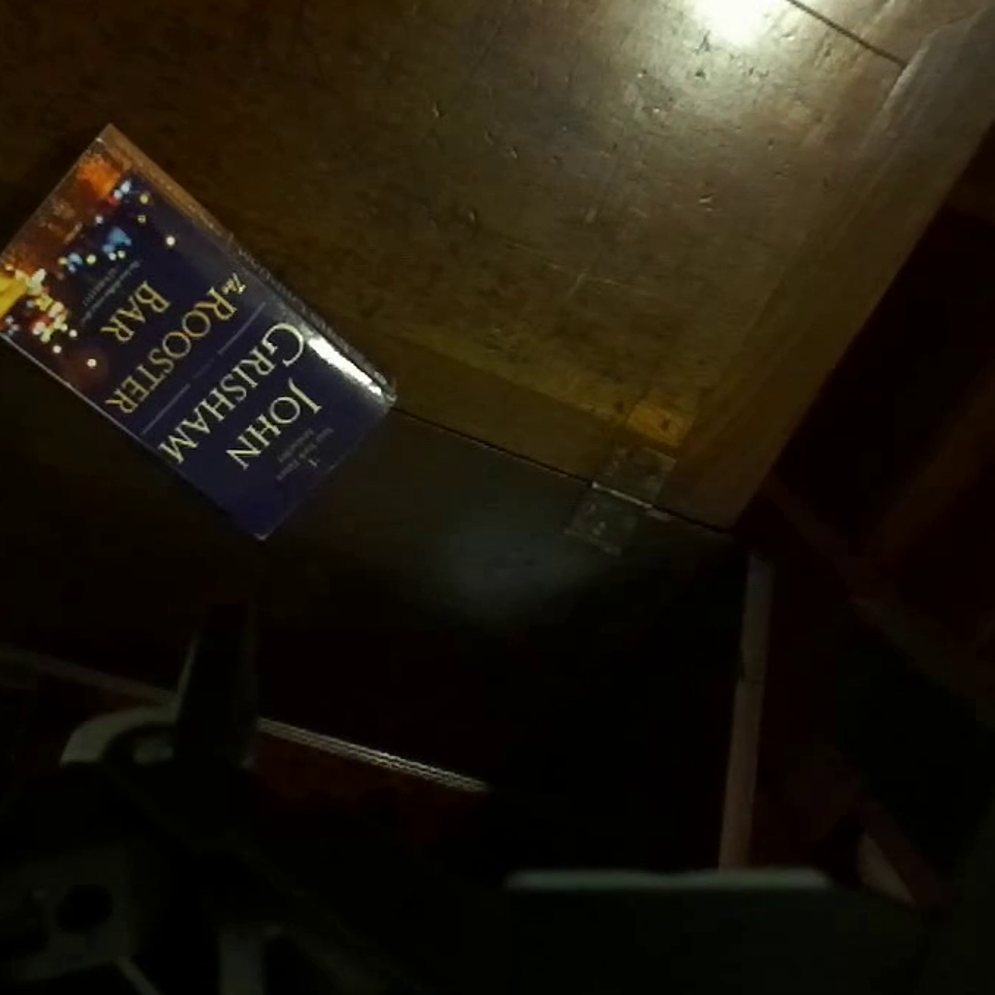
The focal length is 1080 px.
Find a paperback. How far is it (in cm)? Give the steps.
Location: (180, 336)
Edges: (33, 213), (335, 468)
Size in pixels = sqrt((335 - 33)^2 + (468 - 213)^2) = 395 px
True size ≈ 19.3 cm
Distance from the camera = focal length * true size / size in pixels = 1080 * 19.3 / 395 = 52.8 cm
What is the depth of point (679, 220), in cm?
55.3
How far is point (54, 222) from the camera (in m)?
0.497
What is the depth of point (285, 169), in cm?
52.2
